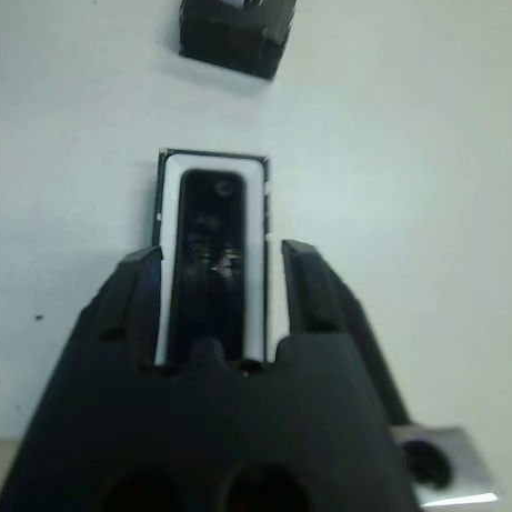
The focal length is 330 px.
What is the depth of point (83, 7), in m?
0.179
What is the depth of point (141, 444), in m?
0.048
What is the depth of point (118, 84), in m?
0.171
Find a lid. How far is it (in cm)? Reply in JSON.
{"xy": [238, 18], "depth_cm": 15.8}
